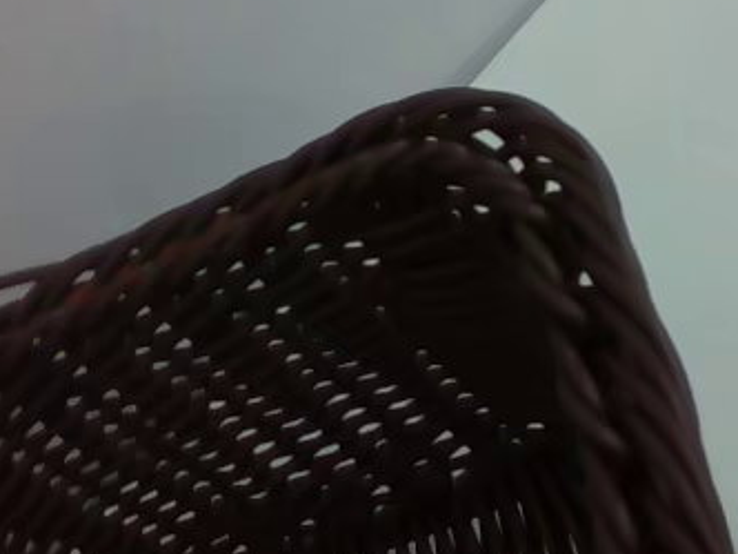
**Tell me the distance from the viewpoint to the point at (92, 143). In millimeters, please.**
326 mm from the camera.

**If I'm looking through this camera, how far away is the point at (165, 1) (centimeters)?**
Maybe 32.0 cm.

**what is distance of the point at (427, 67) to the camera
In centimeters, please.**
About 38.0 cm.

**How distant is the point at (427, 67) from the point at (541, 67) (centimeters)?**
Best guess: 3.2 cm.

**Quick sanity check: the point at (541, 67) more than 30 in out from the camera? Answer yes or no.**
no

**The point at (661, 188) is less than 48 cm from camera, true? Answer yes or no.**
yes

